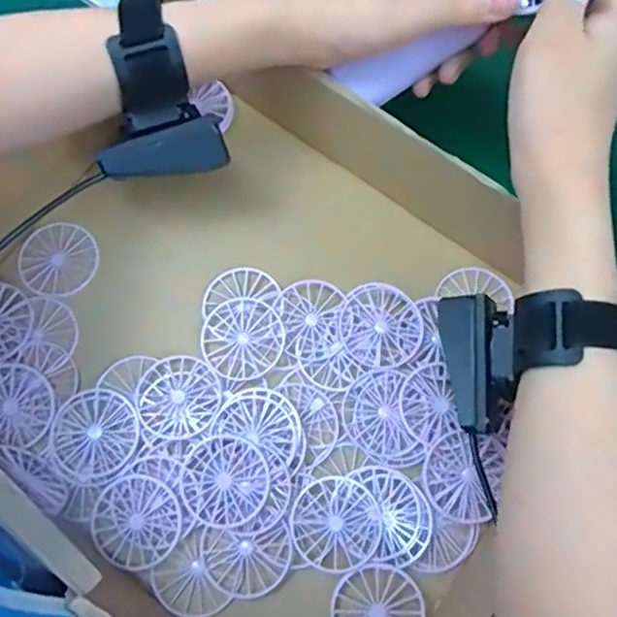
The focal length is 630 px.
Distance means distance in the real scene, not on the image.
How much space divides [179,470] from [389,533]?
0.123 meters

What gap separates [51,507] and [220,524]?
0.295 feet

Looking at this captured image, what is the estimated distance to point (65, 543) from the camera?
11.78 inches

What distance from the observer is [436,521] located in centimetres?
35.9

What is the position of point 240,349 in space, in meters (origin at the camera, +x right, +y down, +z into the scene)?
(-0.042, 0.025, 0.386)

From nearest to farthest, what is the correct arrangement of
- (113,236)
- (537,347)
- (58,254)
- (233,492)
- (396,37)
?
(537,347) < (396,37) < (233,492) < (58,254) < (113,236)

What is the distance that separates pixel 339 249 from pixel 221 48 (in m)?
0.197

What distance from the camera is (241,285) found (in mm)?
401

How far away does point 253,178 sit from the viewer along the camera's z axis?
0.472 metres

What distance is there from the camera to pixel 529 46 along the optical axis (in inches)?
11.48

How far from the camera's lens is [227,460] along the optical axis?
14.06 inches

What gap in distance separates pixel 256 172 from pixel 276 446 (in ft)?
0.692

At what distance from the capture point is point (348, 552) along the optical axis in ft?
1.141

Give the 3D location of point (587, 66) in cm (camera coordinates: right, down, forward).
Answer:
(12.7, -11.1, 28.8)

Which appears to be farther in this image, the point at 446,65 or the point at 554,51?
the point at 446,65

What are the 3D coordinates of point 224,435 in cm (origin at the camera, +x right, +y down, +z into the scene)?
(-4.8, 7.3, 36.3)

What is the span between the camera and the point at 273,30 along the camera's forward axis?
12.83 inches

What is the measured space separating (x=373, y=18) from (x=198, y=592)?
0.318m

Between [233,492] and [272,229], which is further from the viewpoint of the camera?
[272,229]

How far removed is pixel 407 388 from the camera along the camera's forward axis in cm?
37.8

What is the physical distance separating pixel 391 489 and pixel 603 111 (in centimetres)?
22.4

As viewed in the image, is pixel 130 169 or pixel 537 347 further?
pixel 130 169

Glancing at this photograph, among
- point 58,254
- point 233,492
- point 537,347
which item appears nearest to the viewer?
point 537,347
